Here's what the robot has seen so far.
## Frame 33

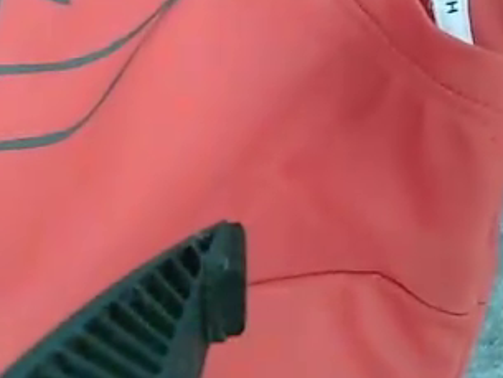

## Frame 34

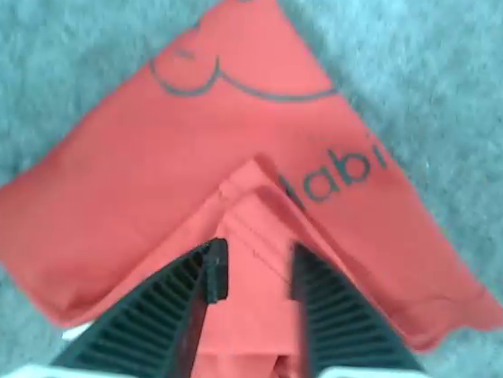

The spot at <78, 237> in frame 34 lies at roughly 0.156 metres from the camera.
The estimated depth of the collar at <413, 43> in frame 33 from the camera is 0.185 metres.
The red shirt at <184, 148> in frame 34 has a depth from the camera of 0.154 metres.
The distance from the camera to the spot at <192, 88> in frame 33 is 0.193 metres.
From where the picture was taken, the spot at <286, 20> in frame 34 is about 0.149 metres away.
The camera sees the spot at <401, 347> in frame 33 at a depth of 0.216 metres.
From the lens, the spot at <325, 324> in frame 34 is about 0.092 metres away.
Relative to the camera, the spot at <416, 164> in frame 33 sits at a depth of 0.200 metres.
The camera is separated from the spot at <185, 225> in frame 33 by 0.200 metres.
